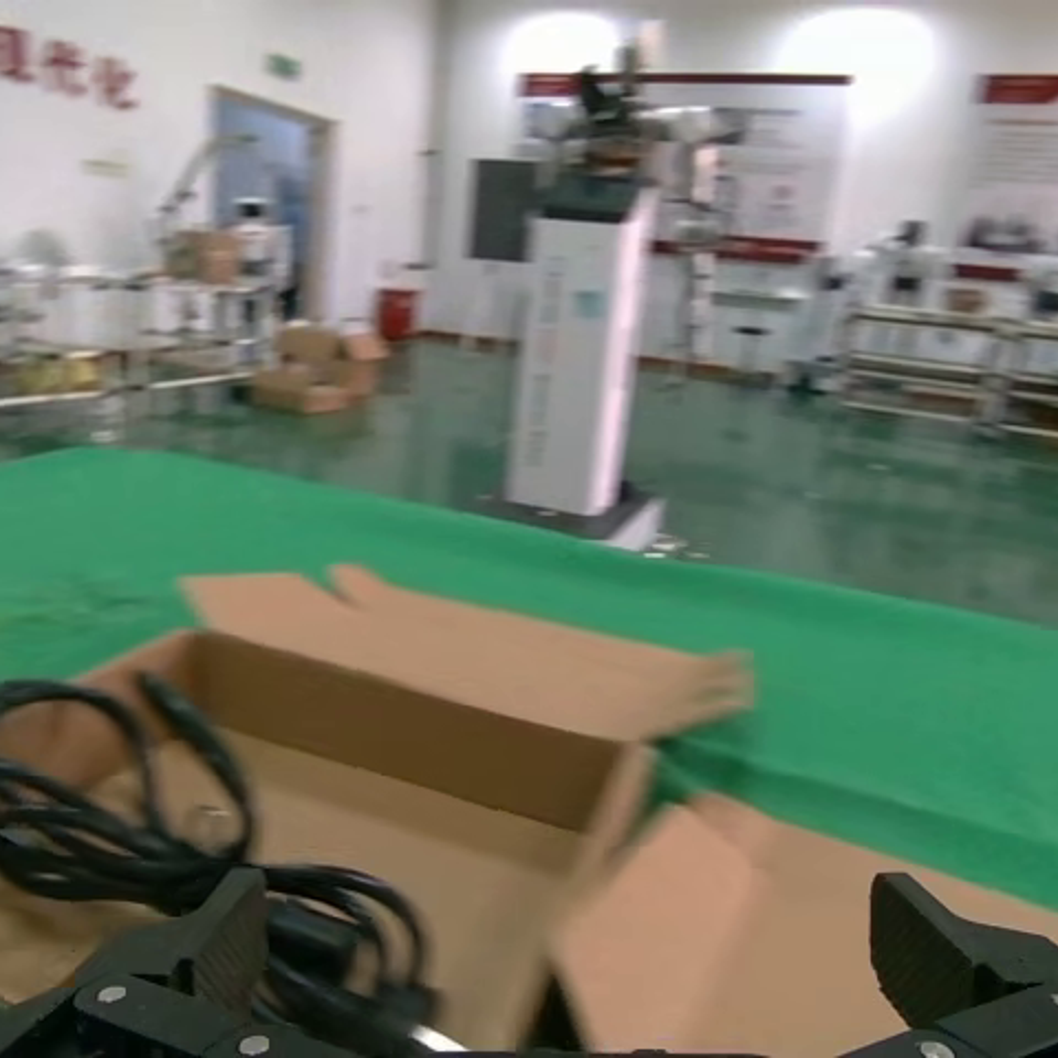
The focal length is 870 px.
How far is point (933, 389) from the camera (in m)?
5.89
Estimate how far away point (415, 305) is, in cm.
703.3
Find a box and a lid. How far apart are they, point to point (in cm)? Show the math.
Box: at (441, 748), depth ≈ 41.5 cm
Lid: at (521, 666), depth ≈ 54.0 cm
Offset across the image ≈ 4.5 cm
Depth offset = 54.0 − 41.5 = 12.5 cm
Straight-line distance = √(offset across the image² + depth offset²) = √(4.5² + 12.5²) = 13.3 cm
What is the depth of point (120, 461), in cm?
94.2
